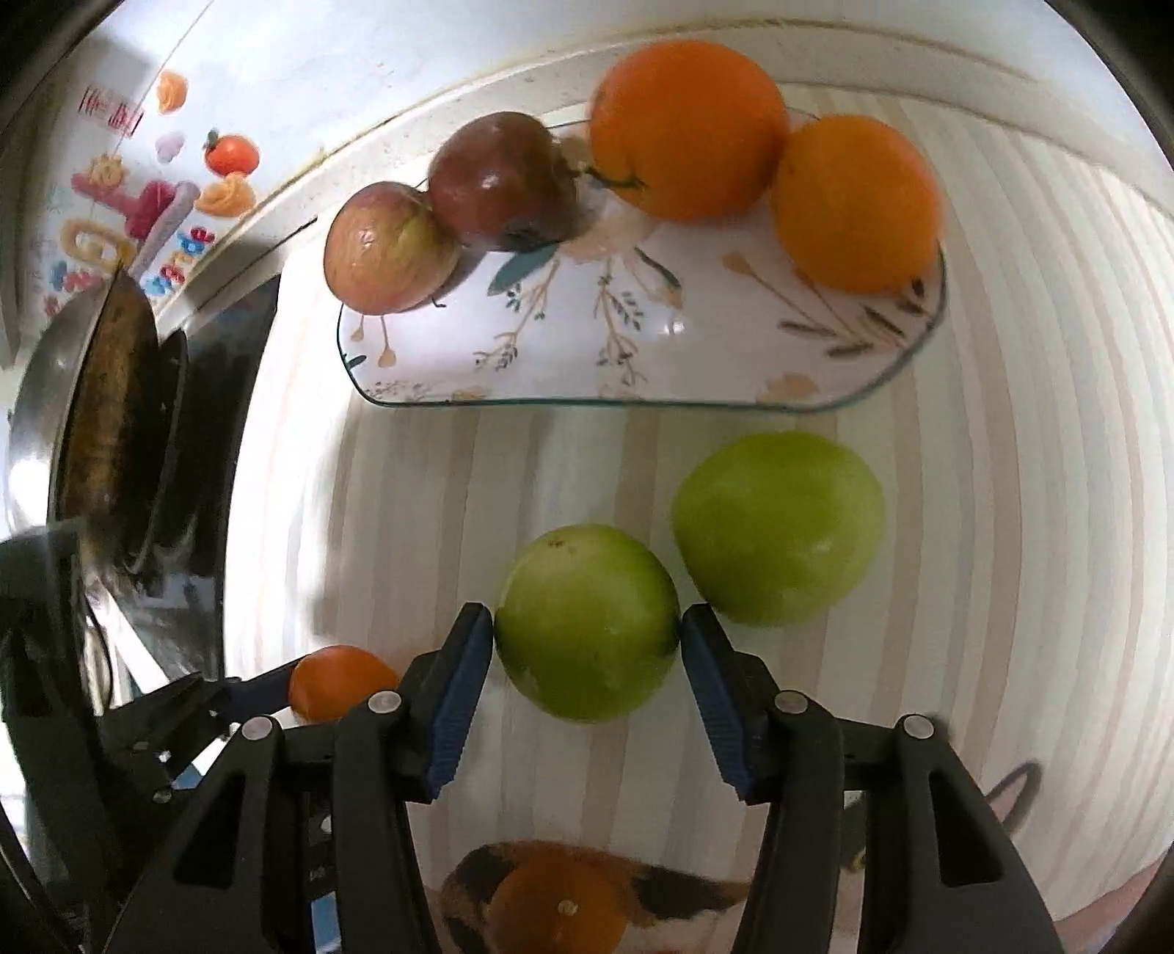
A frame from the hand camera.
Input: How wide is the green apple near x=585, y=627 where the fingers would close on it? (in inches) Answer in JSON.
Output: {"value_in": 1.9}
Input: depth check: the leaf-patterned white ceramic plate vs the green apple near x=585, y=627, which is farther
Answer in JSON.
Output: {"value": "leaf-patterned white ceramic plate"}
